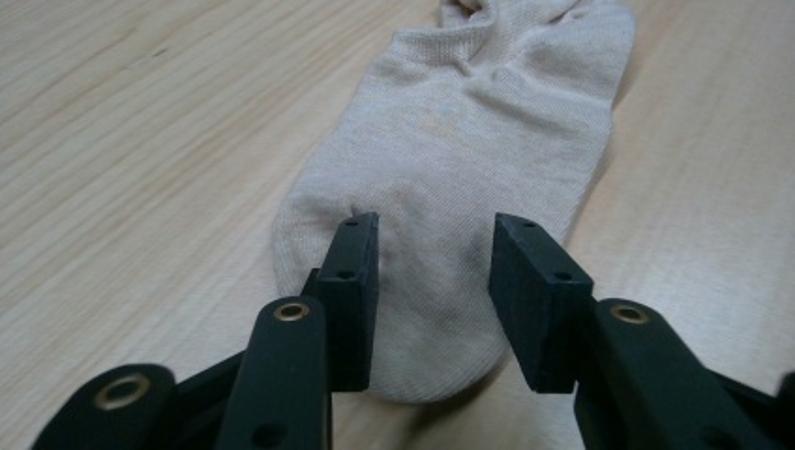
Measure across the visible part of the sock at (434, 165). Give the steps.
Actual span ≈ 7.6 cm
Opposite edges: (344, 118), (565, 234)
Span in pixels = sqrt((565 - 344)^2 + (234 - 118)^2) = 250 px
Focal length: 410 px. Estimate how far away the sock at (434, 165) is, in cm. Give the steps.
Distance from the camera = focal length * actual span / span in pixels = 410 * 7.6 / 250 = 12.5 cm
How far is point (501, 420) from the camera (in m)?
0.097
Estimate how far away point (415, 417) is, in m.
0.092
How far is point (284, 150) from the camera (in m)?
0.135
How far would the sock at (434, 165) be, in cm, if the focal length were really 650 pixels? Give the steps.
Distance from the camera = focal length * actual span / span in pixels = 650 * 7.6 / 250 = 19.8 cm
